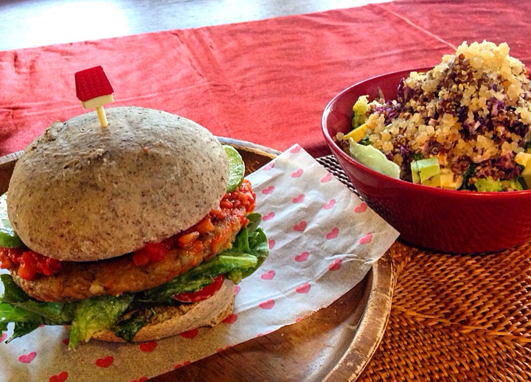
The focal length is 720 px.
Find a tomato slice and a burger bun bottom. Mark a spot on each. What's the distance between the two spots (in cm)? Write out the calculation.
Tomato slice: at (202, 292), depth ≈ 35.1 cm
Burger bun bottom: at (183, 319), depth ≈ 35.1 cm
Offset across the image ≈ 1.6 cm
Depth offset = 35.1 − 35.1 = 0.0 cm
Straight-line distance = √(offset across the image² + depth offset²) = √(1.6² + 0.0²) = 1.6 cm
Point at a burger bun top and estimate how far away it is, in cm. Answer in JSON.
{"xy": [115, 184], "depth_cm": 32.4}
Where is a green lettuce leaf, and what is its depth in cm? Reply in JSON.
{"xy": [219, 264], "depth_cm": 35.0}
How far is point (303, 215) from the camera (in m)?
0.431
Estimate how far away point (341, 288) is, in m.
0.385
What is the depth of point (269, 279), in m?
0.405
